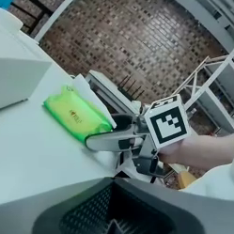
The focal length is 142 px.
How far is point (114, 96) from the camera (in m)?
1.364
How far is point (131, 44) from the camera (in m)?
1.943
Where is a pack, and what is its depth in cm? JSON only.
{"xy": [76, 115], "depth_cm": 26.0}
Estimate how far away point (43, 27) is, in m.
1.961
